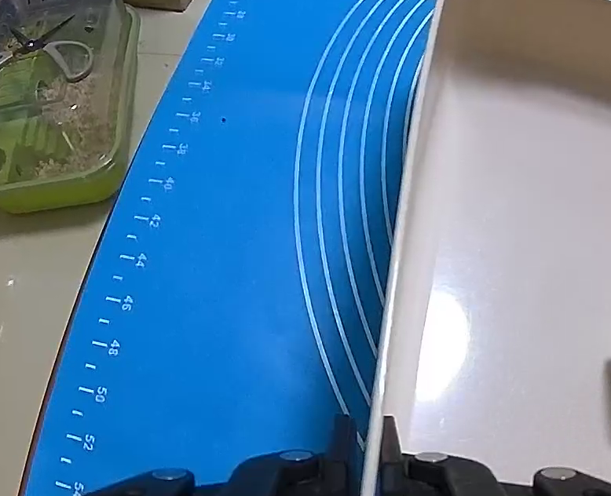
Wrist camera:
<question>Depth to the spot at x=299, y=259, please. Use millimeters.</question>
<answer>249 mm</answer>
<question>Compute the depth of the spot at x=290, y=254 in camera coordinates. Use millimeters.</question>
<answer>250 mm</answer>
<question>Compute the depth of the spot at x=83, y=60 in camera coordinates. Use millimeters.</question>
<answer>689 mm</answer>
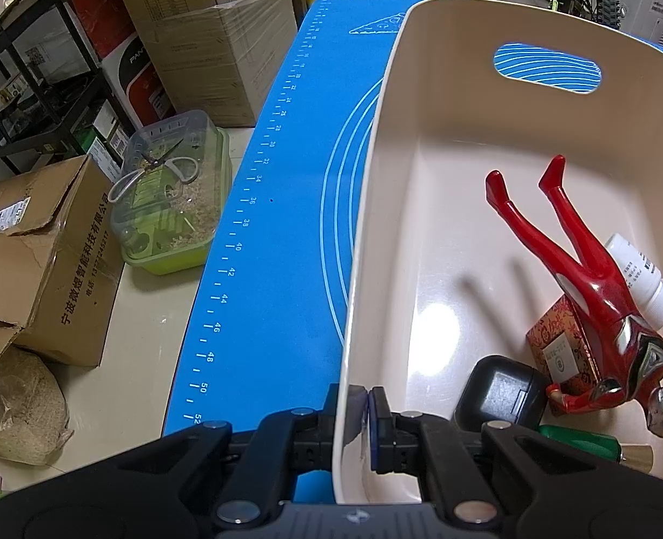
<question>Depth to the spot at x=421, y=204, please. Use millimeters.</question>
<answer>271 mm</answer>
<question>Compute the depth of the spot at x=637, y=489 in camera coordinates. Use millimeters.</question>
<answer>48 mm</answer>
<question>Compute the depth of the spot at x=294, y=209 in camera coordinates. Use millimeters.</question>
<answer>289 mm</answer>
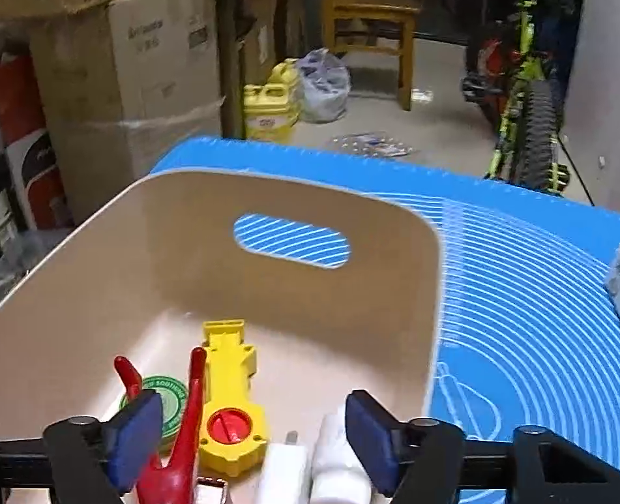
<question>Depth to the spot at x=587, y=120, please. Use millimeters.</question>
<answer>1544 mm</answer>
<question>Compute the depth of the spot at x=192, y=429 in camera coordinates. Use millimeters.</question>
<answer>219 mm</answer>
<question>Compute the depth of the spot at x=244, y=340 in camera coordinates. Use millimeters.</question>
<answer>358 mm</answer>
